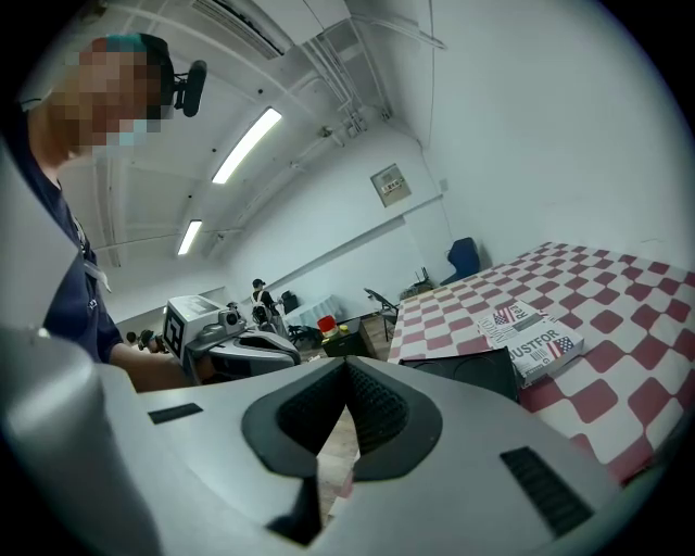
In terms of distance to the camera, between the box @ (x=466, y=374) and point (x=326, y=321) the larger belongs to point (x=326, y=321).
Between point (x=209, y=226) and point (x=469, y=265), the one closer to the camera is point (x=469, y=265).
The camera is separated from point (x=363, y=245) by 9.0 feet.
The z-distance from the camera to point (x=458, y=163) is 4.1 feet.
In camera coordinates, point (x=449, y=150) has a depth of 4.2 feet.
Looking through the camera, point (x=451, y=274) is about 7.4 feet away.
